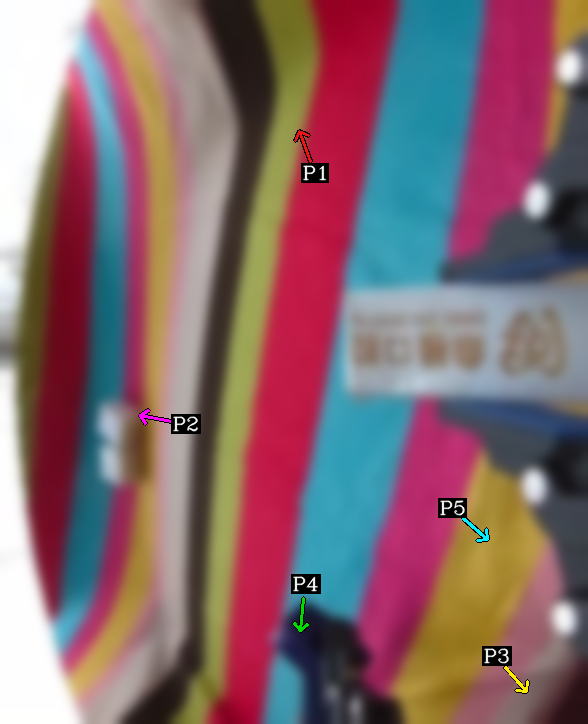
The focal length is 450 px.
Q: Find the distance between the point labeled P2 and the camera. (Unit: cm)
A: 50.1
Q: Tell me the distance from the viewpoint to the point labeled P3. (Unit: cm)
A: 16.1
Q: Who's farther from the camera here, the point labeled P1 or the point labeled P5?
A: point labeled P1
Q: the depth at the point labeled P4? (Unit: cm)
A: 20.0
